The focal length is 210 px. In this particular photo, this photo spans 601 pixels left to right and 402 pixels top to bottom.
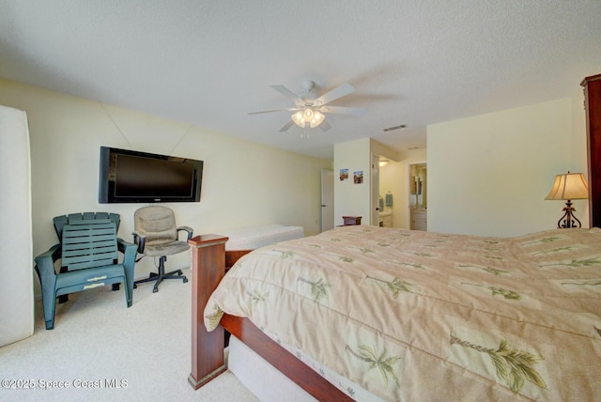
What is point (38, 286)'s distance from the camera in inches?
93.4

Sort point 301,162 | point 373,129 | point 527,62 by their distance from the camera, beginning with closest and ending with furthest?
1. point 527,62
2. point 373,129
3. point 301,162

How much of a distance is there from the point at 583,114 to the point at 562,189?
0.92 metres

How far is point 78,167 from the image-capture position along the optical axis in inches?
102

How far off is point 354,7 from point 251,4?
26.6 inches

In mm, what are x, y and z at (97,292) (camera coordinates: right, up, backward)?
(-2498, -1125, -2582)

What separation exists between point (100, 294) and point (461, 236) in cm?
407

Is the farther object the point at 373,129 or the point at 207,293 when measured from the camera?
the point at 373,129

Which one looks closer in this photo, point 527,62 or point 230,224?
point 527,62

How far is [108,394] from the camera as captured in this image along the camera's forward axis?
1.28 m

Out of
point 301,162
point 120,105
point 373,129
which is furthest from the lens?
point 301,162

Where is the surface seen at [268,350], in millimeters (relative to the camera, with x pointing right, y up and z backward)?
(-170, -785, -1102)

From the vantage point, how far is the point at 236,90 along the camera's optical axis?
243cm

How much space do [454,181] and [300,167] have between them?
11.3ft

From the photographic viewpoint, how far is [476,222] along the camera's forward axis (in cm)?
322

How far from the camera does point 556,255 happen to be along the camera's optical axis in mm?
1105

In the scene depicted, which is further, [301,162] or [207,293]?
[301,162]

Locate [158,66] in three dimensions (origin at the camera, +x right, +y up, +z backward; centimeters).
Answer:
(-135, 128, -199)

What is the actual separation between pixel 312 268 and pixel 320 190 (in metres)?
5.37

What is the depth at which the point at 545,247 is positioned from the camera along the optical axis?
126cm

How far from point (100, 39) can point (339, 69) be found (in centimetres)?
200

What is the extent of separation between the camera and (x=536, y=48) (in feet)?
5.71

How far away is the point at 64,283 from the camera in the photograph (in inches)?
76.3
